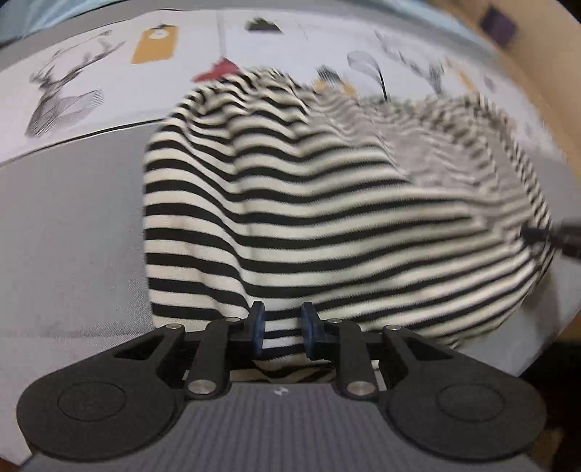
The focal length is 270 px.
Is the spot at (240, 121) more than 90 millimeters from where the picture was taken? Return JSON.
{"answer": true}

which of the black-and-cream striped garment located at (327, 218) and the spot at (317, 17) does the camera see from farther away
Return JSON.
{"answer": "spot at (317, 17)"}

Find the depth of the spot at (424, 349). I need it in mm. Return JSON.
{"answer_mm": 80}

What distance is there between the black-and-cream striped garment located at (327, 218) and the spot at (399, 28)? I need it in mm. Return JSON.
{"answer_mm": 622}

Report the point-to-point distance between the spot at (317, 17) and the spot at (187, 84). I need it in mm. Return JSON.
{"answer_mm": 329}

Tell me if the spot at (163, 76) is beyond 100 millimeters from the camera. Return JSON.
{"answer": true}

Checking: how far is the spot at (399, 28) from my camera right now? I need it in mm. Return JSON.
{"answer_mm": 445}

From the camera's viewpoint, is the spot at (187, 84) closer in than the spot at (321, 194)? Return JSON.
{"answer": false}

